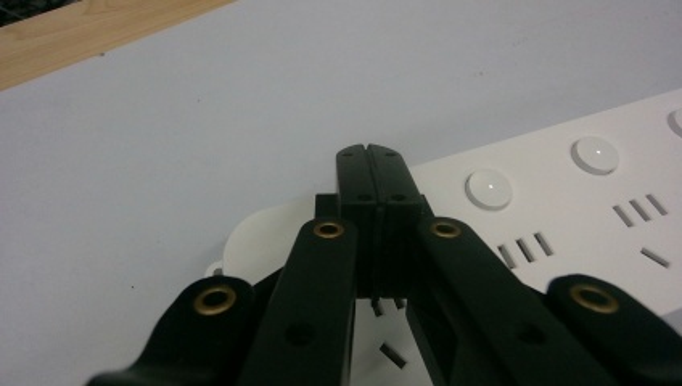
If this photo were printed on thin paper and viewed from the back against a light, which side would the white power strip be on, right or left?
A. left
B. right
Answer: A. left
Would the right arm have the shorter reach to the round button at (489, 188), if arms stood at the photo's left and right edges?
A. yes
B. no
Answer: A. yes
